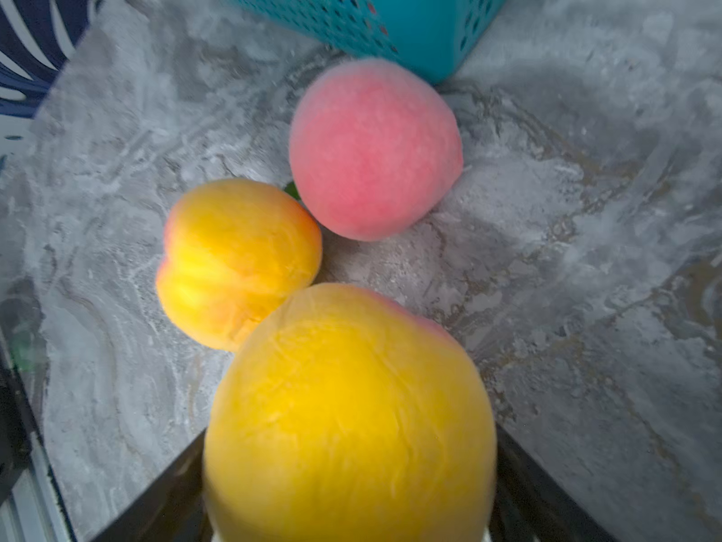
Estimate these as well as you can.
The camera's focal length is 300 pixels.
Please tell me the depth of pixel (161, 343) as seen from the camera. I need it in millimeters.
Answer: 219 millimeters
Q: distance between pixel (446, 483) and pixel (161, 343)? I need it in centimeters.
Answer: 22.5 centimeters
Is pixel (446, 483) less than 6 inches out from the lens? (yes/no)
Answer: Yes
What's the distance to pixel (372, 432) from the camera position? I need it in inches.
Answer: 2.6 inches
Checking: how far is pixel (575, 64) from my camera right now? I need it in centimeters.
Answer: 15.4 centimeters
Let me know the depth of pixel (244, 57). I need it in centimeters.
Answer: 25.0 centimeters
